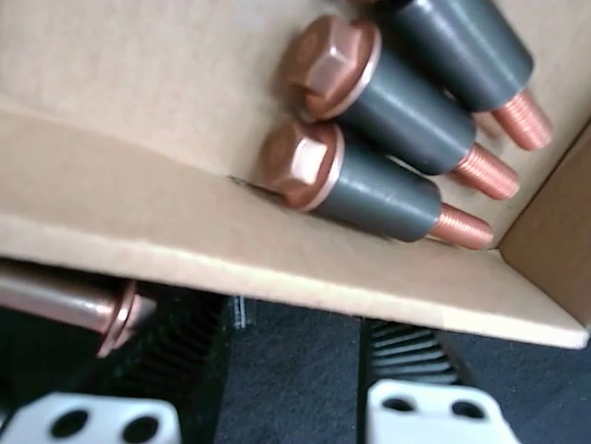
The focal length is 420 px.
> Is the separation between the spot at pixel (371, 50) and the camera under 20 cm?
yes
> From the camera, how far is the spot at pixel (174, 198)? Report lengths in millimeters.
about 88 mm
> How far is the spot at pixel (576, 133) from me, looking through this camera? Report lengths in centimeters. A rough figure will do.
about 14 cm
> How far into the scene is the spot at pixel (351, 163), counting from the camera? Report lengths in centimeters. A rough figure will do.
about 10 cm
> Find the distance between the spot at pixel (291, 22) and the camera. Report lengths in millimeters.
about 100 mm
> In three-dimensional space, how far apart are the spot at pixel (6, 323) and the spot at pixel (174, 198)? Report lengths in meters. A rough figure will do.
about 0.07 m
